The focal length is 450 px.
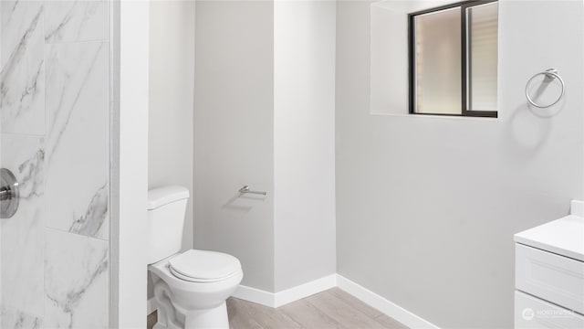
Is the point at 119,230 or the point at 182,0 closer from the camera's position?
the point at 119,230

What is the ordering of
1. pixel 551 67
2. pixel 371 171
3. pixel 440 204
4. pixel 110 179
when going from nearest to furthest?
pixel 110 179, pixel 551 67, pixel 440 204, pixel 371 171

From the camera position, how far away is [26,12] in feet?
4.00

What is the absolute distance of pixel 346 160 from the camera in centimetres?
317

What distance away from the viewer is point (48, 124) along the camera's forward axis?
3.93 feet

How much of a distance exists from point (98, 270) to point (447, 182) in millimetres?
1886

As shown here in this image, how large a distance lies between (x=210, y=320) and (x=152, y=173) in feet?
3.36

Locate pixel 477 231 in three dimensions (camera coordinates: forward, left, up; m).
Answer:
(2.31, -0.95, -0.34)

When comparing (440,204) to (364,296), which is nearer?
(440,204)

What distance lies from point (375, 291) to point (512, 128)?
141cm

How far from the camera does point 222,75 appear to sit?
3.14 m

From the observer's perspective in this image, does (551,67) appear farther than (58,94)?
Yes

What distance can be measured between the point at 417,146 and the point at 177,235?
155 centimetres

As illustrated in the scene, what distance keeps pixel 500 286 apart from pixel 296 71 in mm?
1764

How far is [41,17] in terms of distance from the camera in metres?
1.19

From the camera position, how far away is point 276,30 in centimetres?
286

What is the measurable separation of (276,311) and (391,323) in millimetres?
742

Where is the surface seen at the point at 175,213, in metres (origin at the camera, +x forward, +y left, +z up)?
(2.75, 0.71, -0.30)

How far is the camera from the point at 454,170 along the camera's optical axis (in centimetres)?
241

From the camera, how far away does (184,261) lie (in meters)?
2.57

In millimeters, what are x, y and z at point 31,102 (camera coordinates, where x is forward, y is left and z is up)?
(1229, 713, 168)

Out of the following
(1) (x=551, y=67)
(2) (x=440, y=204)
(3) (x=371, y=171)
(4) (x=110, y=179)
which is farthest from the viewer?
(3) (x=371, y=171)

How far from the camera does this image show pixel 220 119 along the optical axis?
3162 mm
